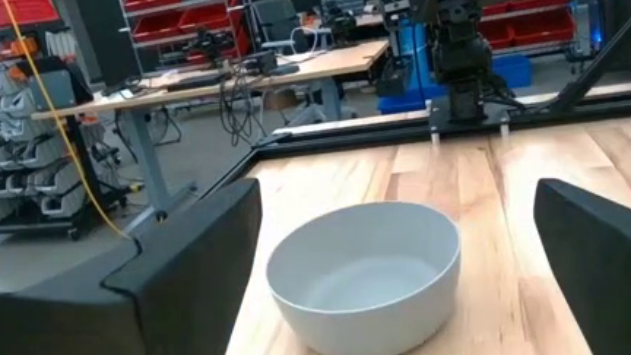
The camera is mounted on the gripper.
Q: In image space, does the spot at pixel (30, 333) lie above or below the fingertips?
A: The spot at pixel (30, 333) appears below the fingertips in the picture.
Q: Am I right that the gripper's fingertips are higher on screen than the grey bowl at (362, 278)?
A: Yes.
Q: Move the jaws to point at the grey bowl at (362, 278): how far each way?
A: The offset is 0.7 cm left and 23.5 cm down.
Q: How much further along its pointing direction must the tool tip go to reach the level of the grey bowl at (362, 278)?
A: Roughly 27.1 cm.
